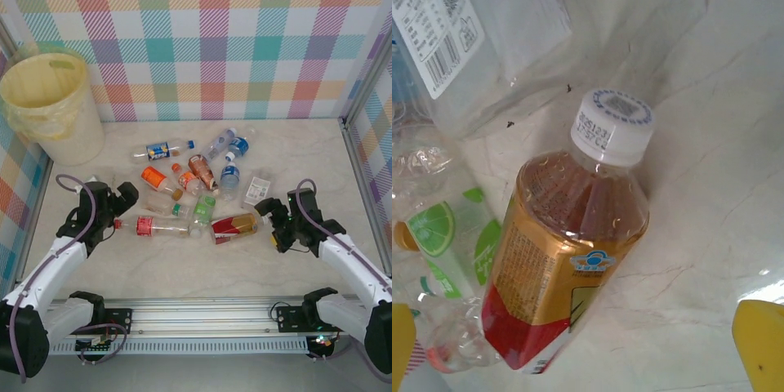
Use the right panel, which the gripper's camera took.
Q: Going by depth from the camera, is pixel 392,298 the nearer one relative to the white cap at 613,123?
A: No.
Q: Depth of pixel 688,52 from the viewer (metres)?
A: 0.131
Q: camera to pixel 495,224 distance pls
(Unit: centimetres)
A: 26.4
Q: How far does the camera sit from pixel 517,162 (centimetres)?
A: 22.3
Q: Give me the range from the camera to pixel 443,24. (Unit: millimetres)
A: 133
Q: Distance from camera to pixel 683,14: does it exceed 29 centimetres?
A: No.
